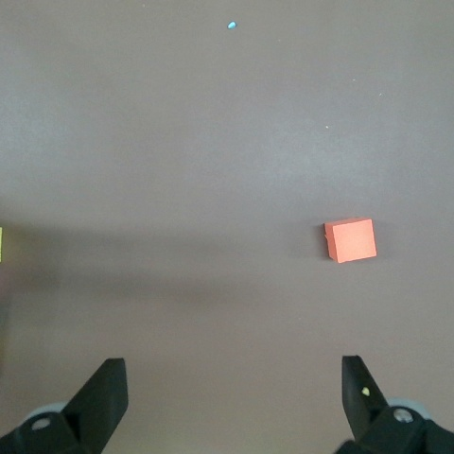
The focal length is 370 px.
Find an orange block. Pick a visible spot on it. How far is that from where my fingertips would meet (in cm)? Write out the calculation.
Where the fingertips would meet: pixel (235, 361), depth ≈ 16.4 cm
Orange block: pixel (350, 236), depth ≈ 56.1 cm
Ahead = object depth − fingertip depth = 56.1 − 16.4 = 39.7 cm
Right of the fingertips ≈ 15.0 cm
Down from the fingertips ≈ -4.7 cm
Straight-line distance = √(ahead² + right² + down²) = √(39.7² + 15.0² + (-4.7)²) = 42.7 cm
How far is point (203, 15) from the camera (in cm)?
57.7
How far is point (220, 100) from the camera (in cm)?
59.2
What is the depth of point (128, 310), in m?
0.627
